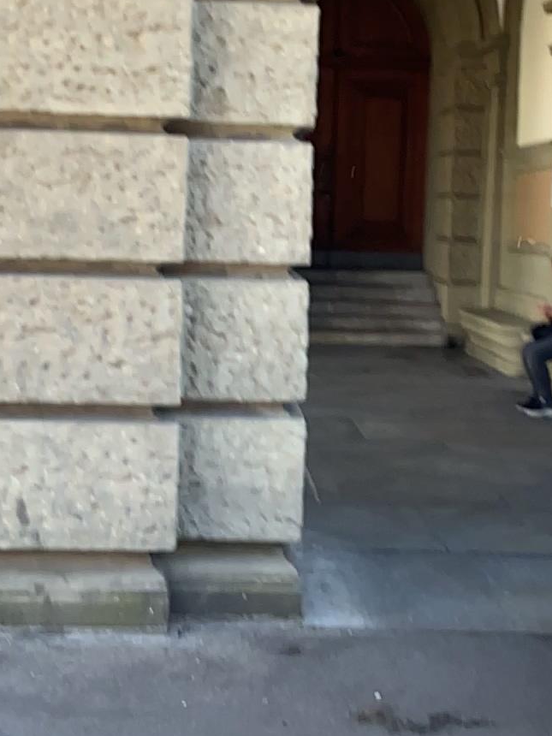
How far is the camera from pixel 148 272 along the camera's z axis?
4888 millimetres

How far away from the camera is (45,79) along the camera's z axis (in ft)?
15.5

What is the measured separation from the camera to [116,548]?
16.3 ft

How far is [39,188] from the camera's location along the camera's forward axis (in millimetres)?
4780

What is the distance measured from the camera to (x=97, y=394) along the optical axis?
16.1 feet

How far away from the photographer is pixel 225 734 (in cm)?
408
